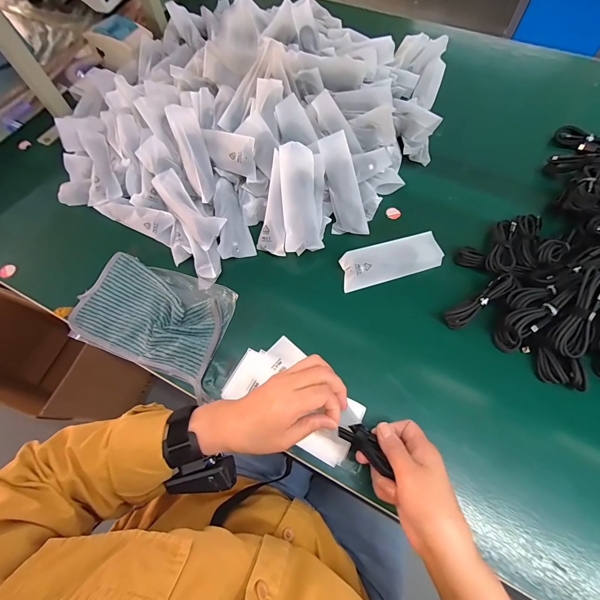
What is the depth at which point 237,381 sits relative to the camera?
41.8 cm

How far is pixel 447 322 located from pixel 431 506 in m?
0.251

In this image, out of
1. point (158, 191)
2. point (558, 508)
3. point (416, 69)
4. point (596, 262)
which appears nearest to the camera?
point (558, 508)

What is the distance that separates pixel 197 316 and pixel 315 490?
0.338 meters

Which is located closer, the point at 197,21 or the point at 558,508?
the point at 558,508

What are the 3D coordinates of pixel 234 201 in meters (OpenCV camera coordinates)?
(-0.111, -0.168, 0.521)

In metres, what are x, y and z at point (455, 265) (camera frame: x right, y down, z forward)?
(0.247, -0.055, 0.489)

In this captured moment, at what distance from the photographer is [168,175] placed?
0.500 m

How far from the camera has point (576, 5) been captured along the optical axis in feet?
4.630

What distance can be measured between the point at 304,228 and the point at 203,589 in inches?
15.60

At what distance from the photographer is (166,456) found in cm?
30.0

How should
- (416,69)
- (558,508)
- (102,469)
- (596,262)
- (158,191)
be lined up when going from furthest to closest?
(416,69), (158,191), (596,262), (558,508), (102,469)

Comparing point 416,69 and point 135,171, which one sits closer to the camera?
point 135,171

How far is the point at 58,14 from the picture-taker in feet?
2.262

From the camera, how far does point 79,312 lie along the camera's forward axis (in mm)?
449

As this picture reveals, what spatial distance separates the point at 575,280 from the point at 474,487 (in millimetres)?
302

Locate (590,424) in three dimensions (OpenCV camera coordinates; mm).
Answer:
(374, 160, 396)

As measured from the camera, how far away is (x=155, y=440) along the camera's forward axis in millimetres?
302

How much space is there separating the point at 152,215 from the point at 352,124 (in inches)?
14.36

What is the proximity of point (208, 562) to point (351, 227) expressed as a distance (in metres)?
0.442

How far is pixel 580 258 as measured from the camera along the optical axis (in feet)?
1.438

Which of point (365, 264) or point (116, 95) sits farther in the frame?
point (116, 95)

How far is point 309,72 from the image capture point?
0.531m
